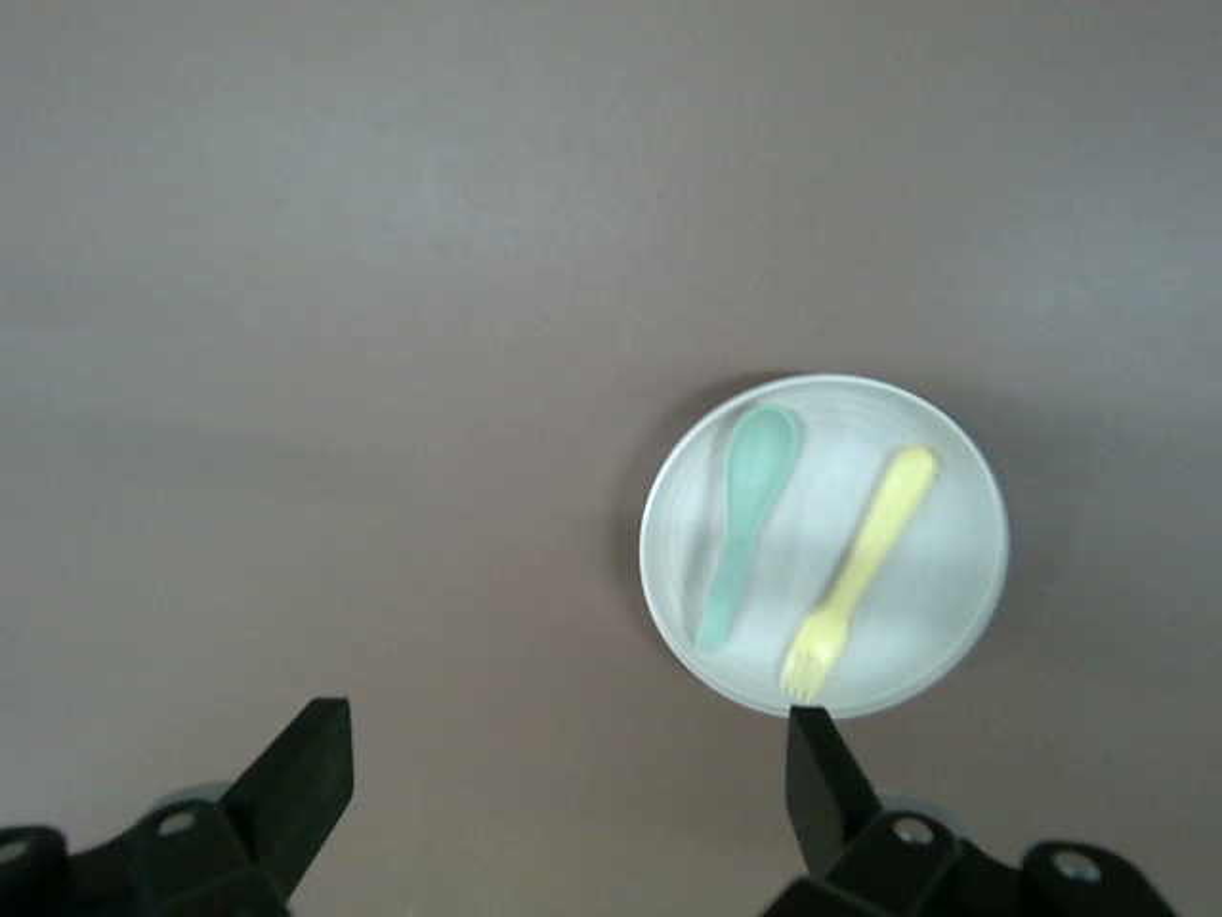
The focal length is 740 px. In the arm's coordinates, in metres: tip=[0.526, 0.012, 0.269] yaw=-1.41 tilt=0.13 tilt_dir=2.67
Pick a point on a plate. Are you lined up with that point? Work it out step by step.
Plate: at (927, 606)
Where the gripper would land: (633, 484)
Error right in the image ≈ 0.170 m
Error up in the image ≈ -0.074 m
Image right, in the arm's axes = (cos(yaw), sin(yaw)) = (cos(-1.41), sin(-1.41)) = (0.160, -0.987)
Image up, in the arm's axes = (-sin(yaw), cos(yaw)) = (0.987, 0.160)
Move = error right * image right + error up * image up = 0.170 * (0.160, -0.987) + (-0.074) * (0.987, 0.160) = (-0.046, -0.180) m
Goal = tip + move = (0.526, 0.012) + (-0.046, -0.180) = (0.480, -0.168) m
Length of the move = sqrt((-0.046)^2 + (-0.180)^2) = 0.186 m
Lined up (within 0.02 m)? 0.186 >= 0.02, so no
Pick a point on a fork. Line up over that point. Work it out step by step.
Fork: at (902, 488)
Where the gripper would land: (633, 484)
Error right in the image ≈ 0.151 m
Error up in the image ≈ -0.001 m
Image right, in the arm's axes = (cos(yaw), sin(yaw)) = (cos(-1.41), sin(-1.41)) = (0.160, -0.987)
Image up, in the arm's axes = (-sin(yaw), cos(yaw)) = (0.987, 0.160)
Move = error right * image right + error up * image up = 0.151 * (0.160, -0.987) + (-0.001) * (0.987, 0.160) = (0.023, -0.149) m
Goal = tip + move = (0.526, 0.012) + (0.023, -0.149) = (0.549, -0.137) m
Length of the move = sqrt(0.023^2 + (-0.149)^2) = 0.151 m
Lined up already (within 0.02 m)? 0.151 >= 0.02, so no
